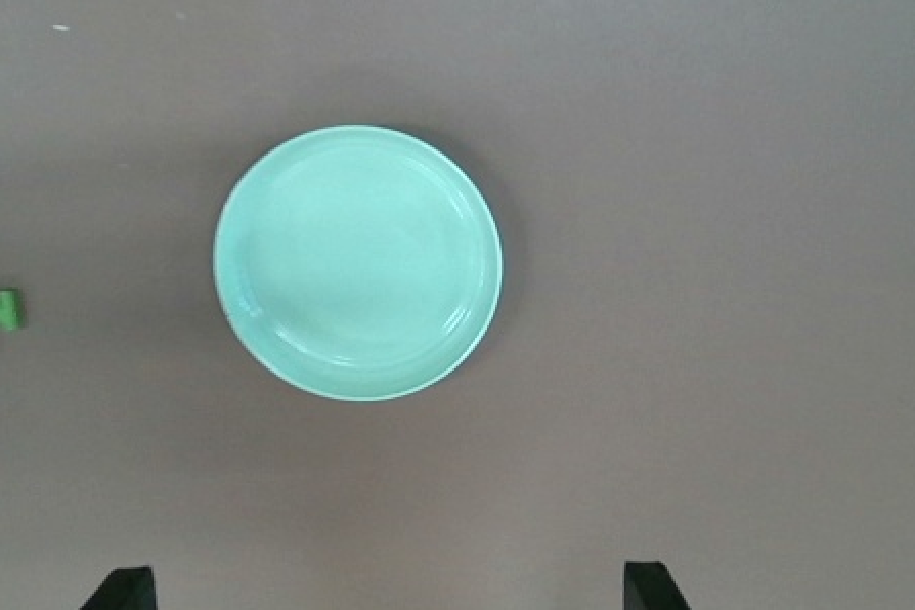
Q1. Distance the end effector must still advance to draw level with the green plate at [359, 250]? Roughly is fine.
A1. 41 centimeters or so.

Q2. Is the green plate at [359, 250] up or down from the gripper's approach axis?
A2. It's up in the gripper's frame.

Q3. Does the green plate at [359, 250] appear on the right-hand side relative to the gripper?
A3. nope

